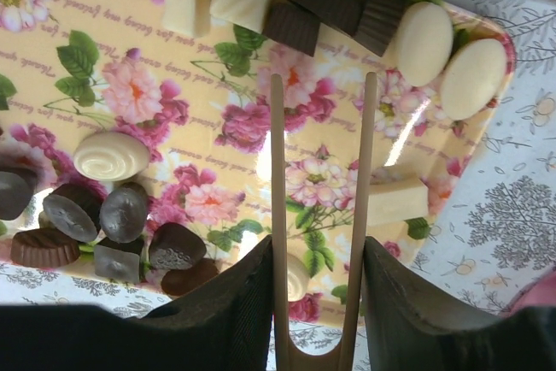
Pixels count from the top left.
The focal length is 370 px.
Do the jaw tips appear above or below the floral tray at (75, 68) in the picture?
below

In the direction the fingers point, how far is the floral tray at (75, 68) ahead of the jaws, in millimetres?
84

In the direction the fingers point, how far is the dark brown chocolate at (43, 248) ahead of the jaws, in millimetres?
33

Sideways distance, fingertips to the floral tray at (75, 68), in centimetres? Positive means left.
+12.2

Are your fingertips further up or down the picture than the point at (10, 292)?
up

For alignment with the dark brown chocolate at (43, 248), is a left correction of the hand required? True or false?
true

